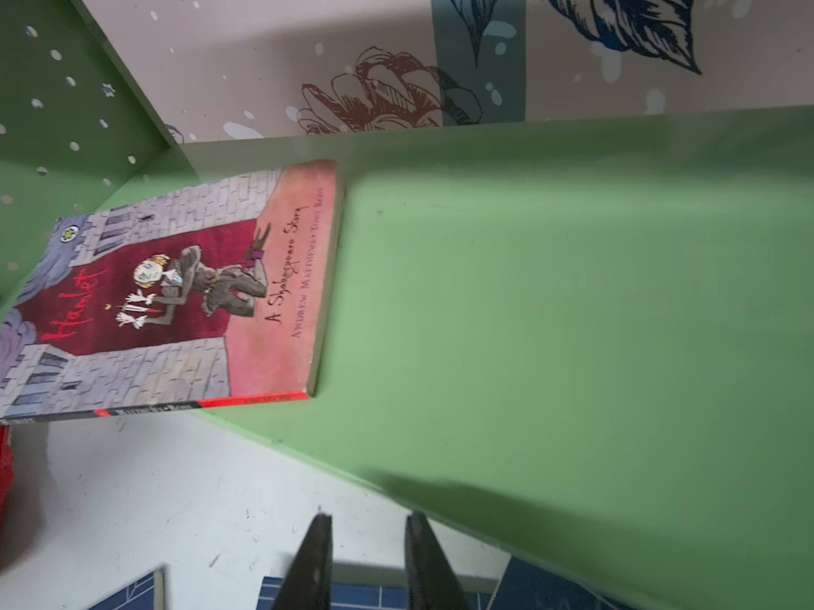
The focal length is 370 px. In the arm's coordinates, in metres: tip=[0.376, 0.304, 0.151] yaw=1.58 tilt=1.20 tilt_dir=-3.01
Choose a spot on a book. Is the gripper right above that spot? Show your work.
Book: at (168, 311)
Spot straight below the gripper: (381, 542)
Gap right in the image: about -0.102 m
Gap up in the image: about 0.097 m
Image right, in the arm's axes = (cos(yaw), sin(yaw)) = (cos(1.58), sin(1.58)) = (-0.009, 1.000)
Image up, in the arm's axes = (-sin(yaw), cos(yaw)) = (-1.000, -0.009)
Move = gap right * image right + gap up * image up = -0.102 * (-0.009, 1.000) + 0.097 * (-1.000, -0.009) = (-0.096, -0.103) m
New position = tip + move = (0.376, 0.304) + (-0.096, -0.103) = (0.280, 0.201) m
Distance to move = sqrt((-0.096)^2 + (-0.103)^2) = 0.141 m
Lined up (within 0.02 m)? 0.141 >= 0.02, so no
